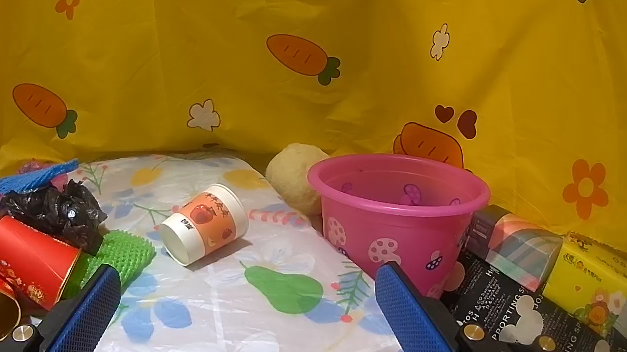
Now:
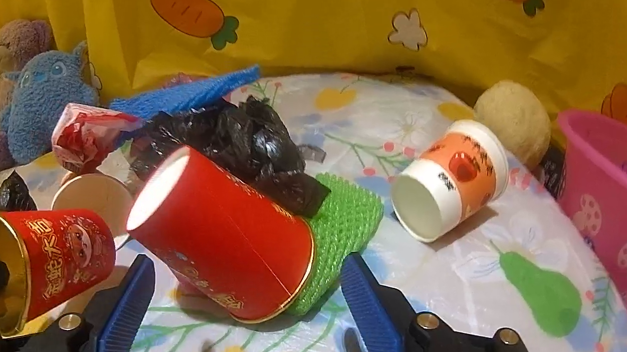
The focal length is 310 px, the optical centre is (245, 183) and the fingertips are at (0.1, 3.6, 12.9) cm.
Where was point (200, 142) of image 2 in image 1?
[36, 210]
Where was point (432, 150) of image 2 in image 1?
[184, 206]
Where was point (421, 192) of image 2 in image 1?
[172, 234]
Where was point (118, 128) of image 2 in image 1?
out of view
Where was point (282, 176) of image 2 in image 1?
[75, 228]
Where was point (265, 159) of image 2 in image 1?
[66, 219]
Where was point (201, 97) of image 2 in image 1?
[38, 180]
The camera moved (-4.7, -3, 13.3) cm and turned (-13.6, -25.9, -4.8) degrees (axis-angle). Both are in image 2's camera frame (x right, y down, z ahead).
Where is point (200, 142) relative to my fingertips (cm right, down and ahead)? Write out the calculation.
Same point in image 1: (36, 210)
Lens distortion: too large to triangulate
Depth ≈ 19.8 cm
Right of the camera = (x − centre x) × depth / focal length = (200 − 245) × 19.8 / 310 = -2.9 cm
Down from the camera = (y − centre y) × depth / focal length = (142 − 183) × 19.8 / 310 = -2.6 cm
Offset = (right, down, depth) − fingertips = (-2.9, -2.6, 19.8) − (0.1, 3.6, 12.9) = (-3.0, -6.2, 6.9) cm
If I closed now, would that point be between the fingertips? no
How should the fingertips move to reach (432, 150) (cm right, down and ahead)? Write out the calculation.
Same point in image 1: (184, 206)
Lens distortion: too large to triangulate
Depth ≈ 19.1 cm
Right of the camera ≈ 13.3 cm
Down from the camera ≈ -2.3 cm
Offset = (right, down, depth) − fingertips = (13.3, -2.3, 19.1) − (0.1, 3.6, 12.9) = (13.2, -5.9, 6.2) cm
If I closed now, would that point be between the fingertips? no
